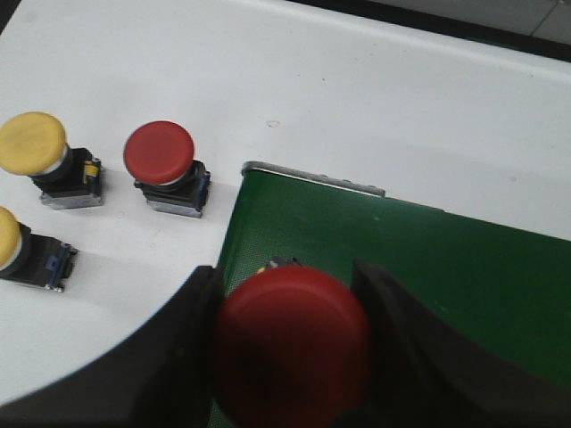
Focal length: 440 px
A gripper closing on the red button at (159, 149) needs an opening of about 4 centimeters.
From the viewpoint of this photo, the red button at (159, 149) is 24 centimeters away.
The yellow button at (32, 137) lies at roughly 24 centimeters from the camera.
